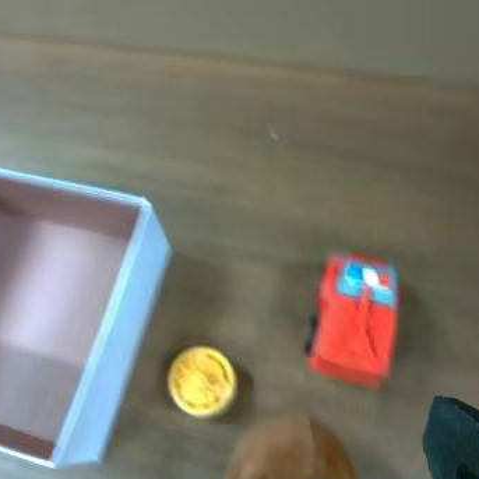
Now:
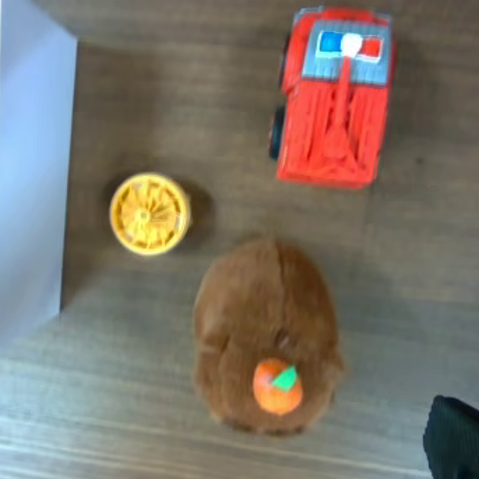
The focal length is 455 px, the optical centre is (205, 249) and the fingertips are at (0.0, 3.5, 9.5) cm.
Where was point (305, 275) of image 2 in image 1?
[332, 443]
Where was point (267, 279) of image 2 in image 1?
[303, 439]
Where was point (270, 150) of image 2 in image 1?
[304, 345]
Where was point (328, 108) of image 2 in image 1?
[354, 317]
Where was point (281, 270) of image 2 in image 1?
[313, 434]
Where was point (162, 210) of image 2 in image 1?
[214, 377]
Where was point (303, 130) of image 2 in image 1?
[335, 329]
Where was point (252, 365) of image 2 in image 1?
out of view
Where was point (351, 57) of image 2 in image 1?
[369, 284]
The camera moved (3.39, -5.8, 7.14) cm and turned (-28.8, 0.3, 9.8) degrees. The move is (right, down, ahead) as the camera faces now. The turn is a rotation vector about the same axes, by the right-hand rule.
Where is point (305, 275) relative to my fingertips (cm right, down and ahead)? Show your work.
Same point in image 1: (332, 443)
Lens distortion: small
With the camera's turn undone = (332, 443) rotated by (28.8, -0.3, -9.8) degrees = (331, 182)
Shift in y = 182 - 275 = -93 px
Pixels from centre = 182 - 249 = -67 px
Depth = (focal length * move down - pixels from centre * move ahead) / shift = (455 * (-5.8) - (-67) * 7.14) / (-93) = (-2639 - (-478.38)) / (-93) = -2160.62 / (-93) = 23.2 cm
Right of the camera = (x - centre x) * depth / focal length = (305 - 205) * 23.2 / 455 = 5.1 cm
Down from the camera = (y - centre y) * depth / focal length = (275 - 249) * 23.2 / 455 = 1.3 cm
From the fingertips = (right, down, depth) - fingertips = (5.1, 1.3, 23.2) - (0.0, 3.5, 9.5) = (5.1, -2.2, 13.7) cm
Between the fingers? no
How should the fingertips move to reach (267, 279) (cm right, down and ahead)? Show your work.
Same point in image 1: (303, 439)
Lens distortion: small
With the camera's turn undone = (303, 439) rotated by (28.8, -0.3, -9.8) degrees = (304, 183)
Shift in y = 183 - 279 = -96 px
Pixels from centre = 183 - 249 = -66 px
Depth = (focal length * move down - pixels from centre * move ahead) / shift = (455 * (-5.8) - (-66) * 7.14) / (-96) = (-2639 - (-471.24)) / (-96) = -2167.76 / (-96) = 22.6 cm
Right of the camera = (x - centre x) * depth / focal length = (267 - 205) * 22.6 / 455 = 3.1 cm
Down from the camera = (y - centre y) * depth / focal length = (279 - 249) * 22.6 / 455 = 1.5 cm
From the fingertips = (right, down, depth) - fingertips = (3.1, 1.5, 22.6) - (0.0, 3.5, 9.5) = (3.1, -2.0, 13.1) cm
Between the fingers? no
